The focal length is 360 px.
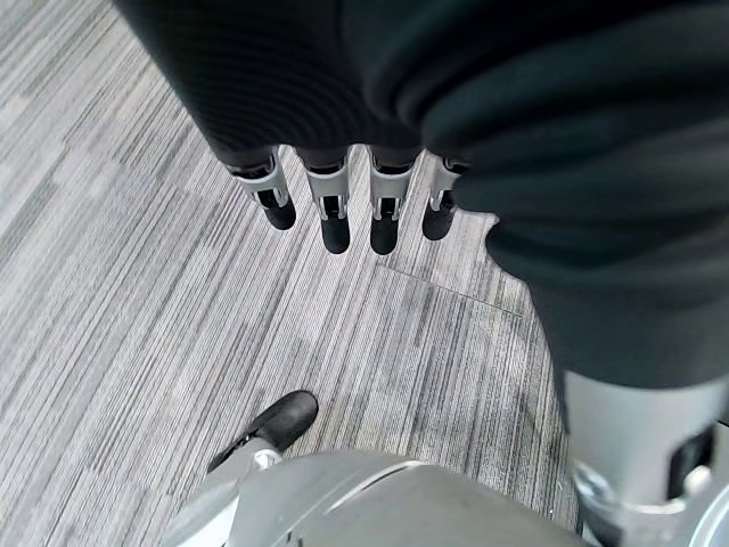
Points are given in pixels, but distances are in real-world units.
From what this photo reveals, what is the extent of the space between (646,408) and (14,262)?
2.270 feet

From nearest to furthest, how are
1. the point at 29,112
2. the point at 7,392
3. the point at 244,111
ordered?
the point at 244,111
the point at 7,392
the point at 29,112

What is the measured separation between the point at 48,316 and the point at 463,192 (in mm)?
617

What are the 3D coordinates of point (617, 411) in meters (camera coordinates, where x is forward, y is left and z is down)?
(0.079, -0.055, 0.026)

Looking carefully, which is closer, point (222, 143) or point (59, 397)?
point (222, 143)

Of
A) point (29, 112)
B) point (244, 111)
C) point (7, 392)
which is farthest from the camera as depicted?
point (29, 112)

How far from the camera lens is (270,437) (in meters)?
0.467

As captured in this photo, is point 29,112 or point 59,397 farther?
point 29,112

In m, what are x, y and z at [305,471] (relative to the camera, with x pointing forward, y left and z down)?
(0.217, 0.040, 0.108)

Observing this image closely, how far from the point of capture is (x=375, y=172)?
124mm

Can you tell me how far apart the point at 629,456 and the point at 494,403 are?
0.528 metres

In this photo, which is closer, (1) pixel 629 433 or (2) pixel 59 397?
(1) pixel 629 433

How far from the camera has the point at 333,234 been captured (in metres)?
0.180

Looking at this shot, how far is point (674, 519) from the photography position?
0.106 meters

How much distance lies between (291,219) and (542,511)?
24.30 inches

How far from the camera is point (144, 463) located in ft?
1.515

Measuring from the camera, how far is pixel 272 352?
53.1 cm

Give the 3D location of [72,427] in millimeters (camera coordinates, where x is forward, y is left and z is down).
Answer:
(454, 384, 172)

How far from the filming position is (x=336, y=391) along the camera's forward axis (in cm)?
53.5

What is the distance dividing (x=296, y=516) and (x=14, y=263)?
1.878 feet

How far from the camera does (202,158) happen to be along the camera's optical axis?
587 mm

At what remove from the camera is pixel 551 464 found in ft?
1.888

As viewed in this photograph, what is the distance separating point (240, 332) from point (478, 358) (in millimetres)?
386
